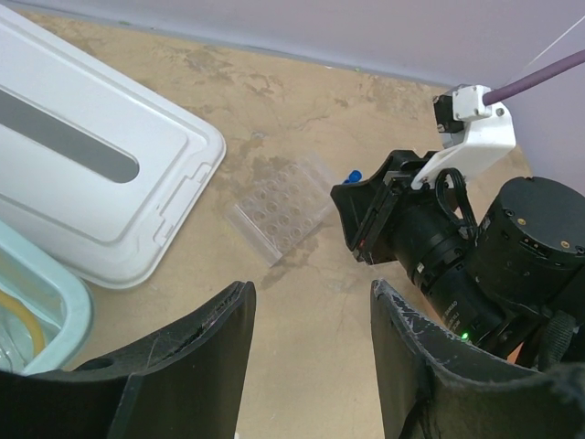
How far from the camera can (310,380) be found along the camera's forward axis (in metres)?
0.401

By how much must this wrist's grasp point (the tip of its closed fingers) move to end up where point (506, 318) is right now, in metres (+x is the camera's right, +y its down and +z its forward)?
(0.118, 0.032, 0.070)

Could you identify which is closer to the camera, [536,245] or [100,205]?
[536,245]

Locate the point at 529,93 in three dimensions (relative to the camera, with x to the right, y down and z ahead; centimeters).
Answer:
(47.4, -25.2, 73.9)

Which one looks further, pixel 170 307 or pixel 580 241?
pixel 170 307

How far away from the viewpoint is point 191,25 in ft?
1.751

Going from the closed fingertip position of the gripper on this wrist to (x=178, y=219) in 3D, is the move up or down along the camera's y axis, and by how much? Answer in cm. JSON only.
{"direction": "up", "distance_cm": 2.6}

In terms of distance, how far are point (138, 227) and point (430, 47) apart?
1.820 ft

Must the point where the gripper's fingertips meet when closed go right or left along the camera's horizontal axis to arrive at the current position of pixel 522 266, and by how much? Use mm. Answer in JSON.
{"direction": "right", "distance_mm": 111}

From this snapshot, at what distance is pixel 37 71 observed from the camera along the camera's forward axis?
16.47 inches

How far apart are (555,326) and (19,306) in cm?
36.1

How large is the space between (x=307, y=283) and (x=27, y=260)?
27.6 cm

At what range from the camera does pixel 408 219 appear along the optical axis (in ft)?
0.924

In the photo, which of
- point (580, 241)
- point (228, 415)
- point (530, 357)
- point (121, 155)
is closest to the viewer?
point (228, 415)

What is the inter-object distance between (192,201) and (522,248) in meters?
0.328

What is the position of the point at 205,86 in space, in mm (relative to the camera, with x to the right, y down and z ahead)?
(-108, -167, 506)

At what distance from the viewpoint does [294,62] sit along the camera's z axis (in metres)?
0.586

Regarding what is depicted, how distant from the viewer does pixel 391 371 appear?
9.4 cm

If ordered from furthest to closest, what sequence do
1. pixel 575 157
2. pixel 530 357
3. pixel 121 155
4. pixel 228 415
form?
pixel 575 157
pixel 121 155
pixel 530 357
pixel 228 415

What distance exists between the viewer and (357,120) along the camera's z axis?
1.928 ft

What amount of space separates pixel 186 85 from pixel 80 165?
0.169 m

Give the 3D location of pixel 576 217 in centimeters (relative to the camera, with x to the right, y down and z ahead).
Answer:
(14.5, -0.1, 18.5)

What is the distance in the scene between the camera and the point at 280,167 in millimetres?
498

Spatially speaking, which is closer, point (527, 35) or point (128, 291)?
point (128, 291)

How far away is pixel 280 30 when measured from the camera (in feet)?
1.872

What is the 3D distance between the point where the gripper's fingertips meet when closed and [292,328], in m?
0.284

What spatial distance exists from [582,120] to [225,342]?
789 millimetres
